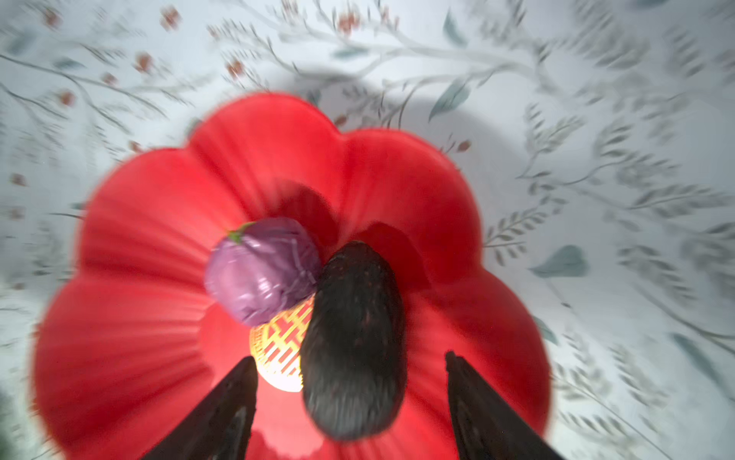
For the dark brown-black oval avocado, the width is 4.8 cm.
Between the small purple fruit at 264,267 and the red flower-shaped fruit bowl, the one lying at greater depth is the red flower-shaped fruit bowl.
